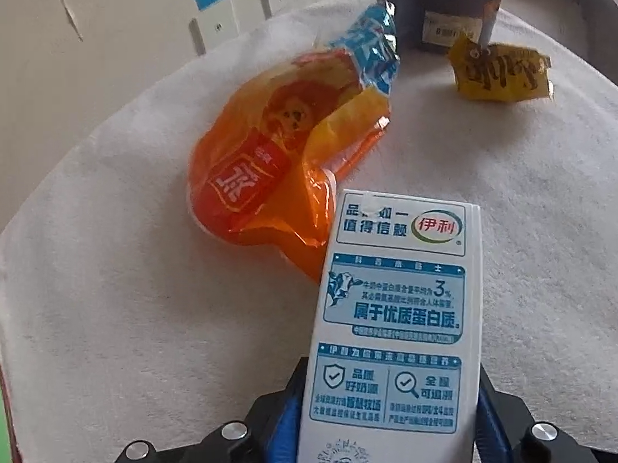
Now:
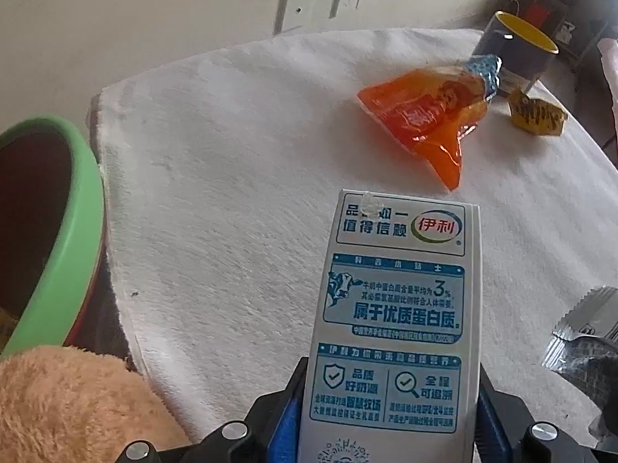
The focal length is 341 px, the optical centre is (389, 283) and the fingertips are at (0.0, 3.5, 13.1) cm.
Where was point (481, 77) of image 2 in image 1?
[350, 55]
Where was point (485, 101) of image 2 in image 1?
[372, 88]
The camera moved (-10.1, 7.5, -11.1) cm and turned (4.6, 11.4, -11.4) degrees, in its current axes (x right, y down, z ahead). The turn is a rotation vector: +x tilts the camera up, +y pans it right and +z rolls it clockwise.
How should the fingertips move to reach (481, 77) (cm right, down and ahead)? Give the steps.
Match in image 1: (350, 55)
Lens distortion: too large to triangulate
Depth by eye ≈ 23.6 cm
Right of the camera ≈ 7.6 cm
Down from the camera ≈ -16.9 cm
From the fingertips = (right, down, depth) - fingertips = (7.6, -16.9, 23.6) - (0.0, 3.5, 13.1) = (7.6, -20.4, 10.5) cm
If I closed now, would that point be between the fingertips? no
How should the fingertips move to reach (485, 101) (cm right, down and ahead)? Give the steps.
Match in image 1: (372, 88)
Lens distortion: too large to triangulate
Depth by eye ≈ 24.9 cm
Right of the camera ≈ 8.1 cm
Down from the camera ≈ -15.2 cm
From the fingertips = (right, down, depth) - fingertips = (8.1, -15.2, 24.9) - (0.0, 3.5, 13.1) = (8.1, -18.7, 11.8) cm
If I closed now, would that point be between the fingertips? no
